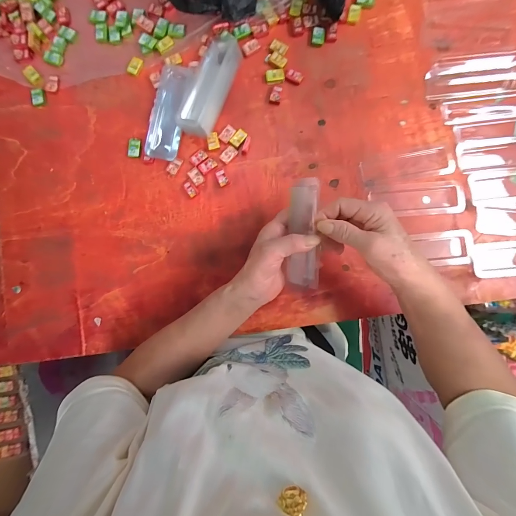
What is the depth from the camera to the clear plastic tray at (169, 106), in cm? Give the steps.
Opposite edges: (178, 65), (158, 159)
Real span across the view ≈ 14.3 cm
Span in pixels = √((178 - 158)² + (159 - 65)²) = 96 px
Focal length ≈ 280 px
Depth = focal length · real span / span in pixels = 280 · 14.3 / 96 = 41.7 cm
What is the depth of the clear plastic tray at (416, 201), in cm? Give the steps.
Opposite edges: (369, 200), (465, 195)
Real span across the view ≈ 14.0 cm
Span in pixels = √((465 - 369)² + (200 - 195)²) = 96 px
Depth = focal length · real span / span in pixels = 280 · 14.0 / 96 = 40.8 cm
